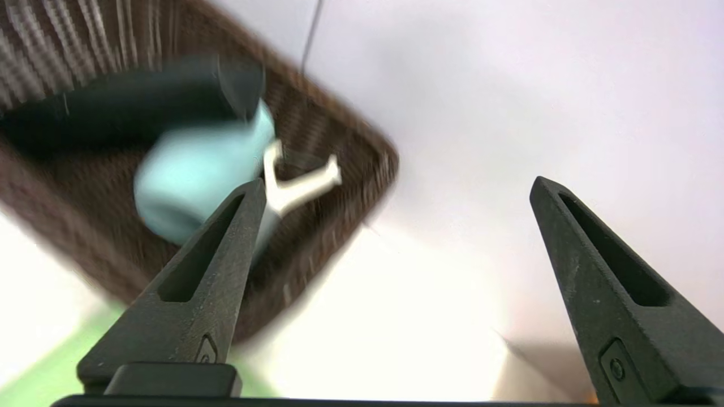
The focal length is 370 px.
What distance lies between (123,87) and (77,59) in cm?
12.2

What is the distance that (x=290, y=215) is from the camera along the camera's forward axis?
1.070 ft

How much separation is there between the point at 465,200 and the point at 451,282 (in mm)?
99

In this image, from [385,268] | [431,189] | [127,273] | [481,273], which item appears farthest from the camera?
[385,268]

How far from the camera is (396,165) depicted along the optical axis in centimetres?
26.7

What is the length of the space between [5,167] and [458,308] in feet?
1.104

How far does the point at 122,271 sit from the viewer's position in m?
0.172

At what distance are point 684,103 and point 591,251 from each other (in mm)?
147

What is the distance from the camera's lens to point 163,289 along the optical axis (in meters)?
0.077

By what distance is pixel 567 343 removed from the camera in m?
0.306

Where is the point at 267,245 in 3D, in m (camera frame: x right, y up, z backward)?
(-0.081, -0.032, -0.304)

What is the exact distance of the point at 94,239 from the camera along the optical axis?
0.175 meters

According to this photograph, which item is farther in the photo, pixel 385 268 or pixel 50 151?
pixel 385 268

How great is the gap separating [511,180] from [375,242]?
15.0cm

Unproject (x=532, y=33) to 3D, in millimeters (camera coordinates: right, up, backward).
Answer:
(89, 92, -194)

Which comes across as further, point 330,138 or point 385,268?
point 385,268

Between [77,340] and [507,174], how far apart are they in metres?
0.301

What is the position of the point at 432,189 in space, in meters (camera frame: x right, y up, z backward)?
(0.054, 0.013, -0.293)

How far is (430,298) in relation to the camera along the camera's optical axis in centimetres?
34.4

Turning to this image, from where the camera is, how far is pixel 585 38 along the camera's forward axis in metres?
0.184

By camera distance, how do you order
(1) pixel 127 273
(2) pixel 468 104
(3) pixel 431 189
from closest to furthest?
(1) pixel 127 273, (2) pixel 468 104, (3) pixel 431 189

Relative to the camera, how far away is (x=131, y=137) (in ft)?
0.793

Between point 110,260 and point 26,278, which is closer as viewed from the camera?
point 110,260
